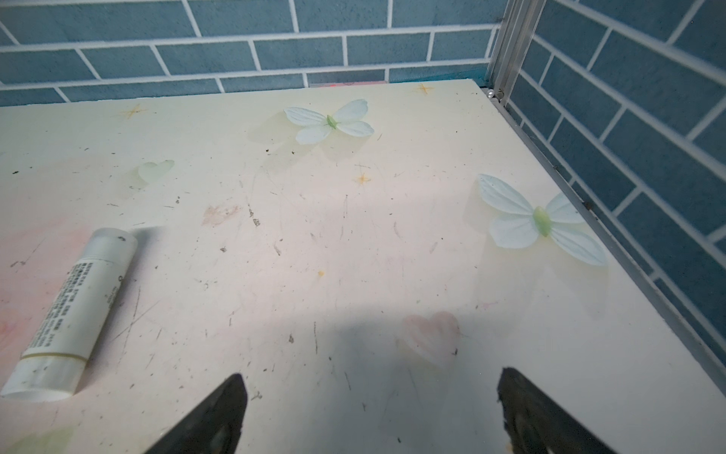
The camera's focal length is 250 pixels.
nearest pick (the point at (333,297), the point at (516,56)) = the point at (333,297)
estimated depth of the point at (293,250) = 7.8 in
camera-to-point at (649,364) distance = 6.1 in
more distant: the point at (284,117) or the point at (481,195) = the point at (284,117)
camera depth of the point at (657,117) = 8.5 in
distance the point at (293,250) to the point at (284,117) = 7.6 in
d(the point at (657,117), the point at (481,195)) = 6.1 in
